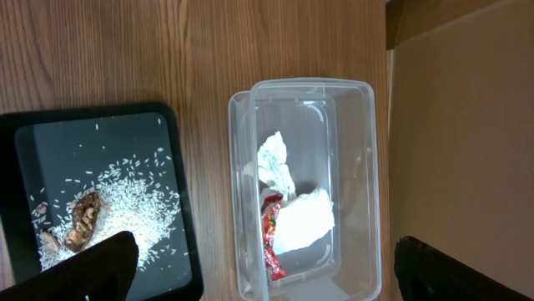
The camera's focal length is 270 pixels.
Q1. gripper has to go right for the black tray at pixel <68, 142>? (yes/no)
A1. no

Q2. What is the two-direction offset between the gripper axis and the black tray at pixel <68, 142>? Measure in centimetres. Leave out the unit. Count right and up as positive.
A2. -24.3, -6.1

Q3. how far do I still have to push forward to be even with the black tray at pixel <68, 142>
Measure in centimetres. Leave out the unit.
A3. 22.5

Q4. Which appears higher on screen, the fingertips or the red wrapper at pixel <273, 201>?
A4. the red wrapper at pixel <273, 201>

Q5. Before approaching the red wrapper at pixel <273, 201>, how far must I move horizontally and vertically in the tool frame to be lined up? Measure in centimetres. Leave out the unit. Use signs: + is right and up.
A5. 0.7, -15.6

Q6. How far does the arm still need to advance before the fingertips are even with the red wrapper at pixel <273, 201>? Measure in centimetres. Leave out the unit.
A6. 23.8

